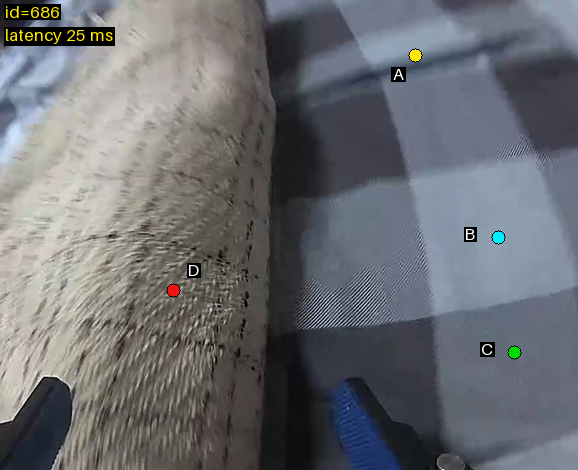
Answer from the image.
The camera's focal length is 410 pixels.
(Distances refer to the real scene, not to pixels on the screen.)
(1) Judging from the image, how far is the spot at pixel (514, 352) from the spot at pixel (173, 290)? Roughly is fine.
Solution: approx. 0.13 m
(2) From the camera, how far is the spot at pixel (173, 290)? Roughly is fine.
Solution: approx. 0.13 m
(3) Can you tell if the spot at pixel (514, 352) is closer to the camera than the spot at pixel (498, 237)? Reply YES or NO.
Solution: YES
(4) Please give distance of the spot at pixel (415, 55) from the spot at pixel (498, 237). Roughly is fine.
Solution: approx. 0.13 m
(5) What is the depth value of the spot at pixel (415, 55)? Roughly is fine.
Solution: approx. 0.23 m
